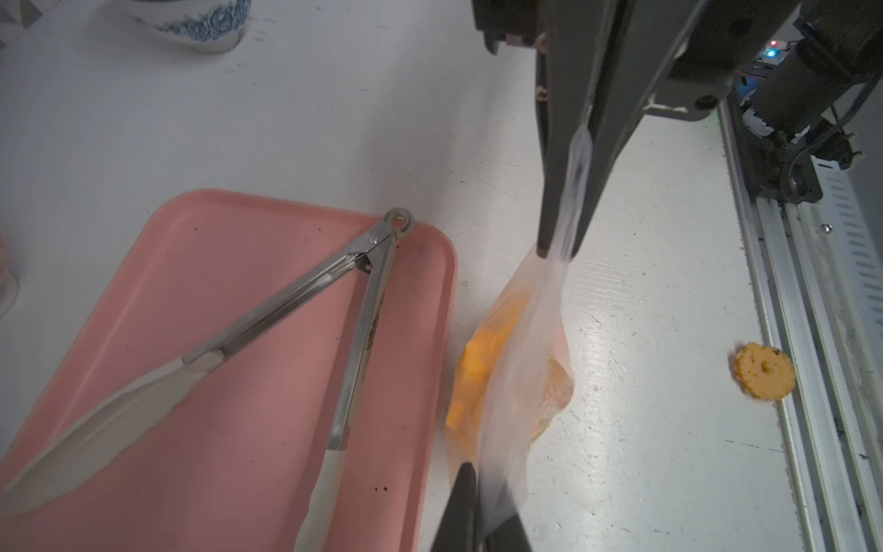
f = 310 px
If the gripper were to line up with the pink tray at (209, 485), would it shift left or right?
Answer: Left.
Robot self-check: advance 0.1 meters in gripper direction; still short of the pink tray? (Y/N)
Answer: N.
What vertical correction in the tool frame aligns the tool tip with the pink tray?
Answer: Down: 0.082 meters.
